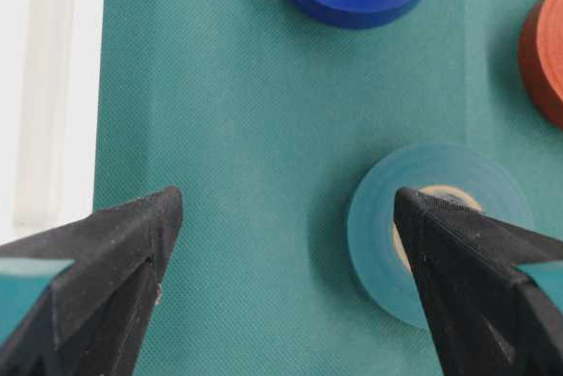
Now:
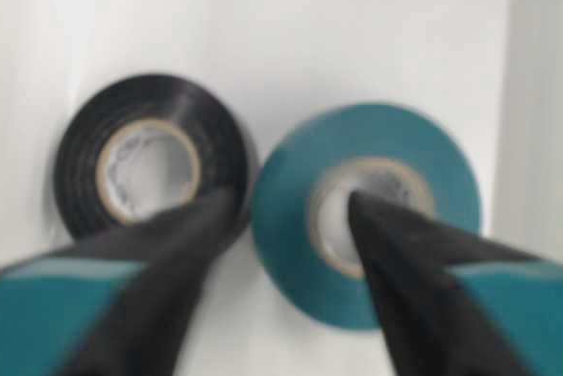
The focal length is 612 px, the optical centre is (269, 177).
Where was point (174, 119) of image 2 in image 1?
out of view
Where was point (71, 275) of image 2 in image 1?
on the gripper
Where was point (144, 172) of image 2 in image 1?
out of view
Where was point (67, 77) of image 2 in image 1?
out of view
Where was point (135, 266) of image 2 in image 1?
on the gripper
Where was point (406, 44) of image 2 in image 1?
out of view
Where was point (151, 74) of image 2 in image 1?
out of view
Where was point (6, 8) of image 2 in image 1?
out of view
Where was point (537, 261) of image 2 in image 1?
on the gripper
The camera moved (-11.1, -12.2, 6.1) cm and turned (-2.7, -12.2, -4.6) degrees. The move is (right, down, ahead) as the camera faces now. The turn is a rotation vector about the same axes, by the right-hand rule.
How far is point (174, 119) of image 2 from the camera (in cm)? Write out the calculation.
In image 1: out of view, so can't triangulate
Estimated depth ~ 20.5 cm
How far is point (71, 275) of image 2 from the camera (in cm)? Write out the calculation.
In image 1: it moves with the camera, so can't triangulate
Estimated depth ~ 10.0 cm
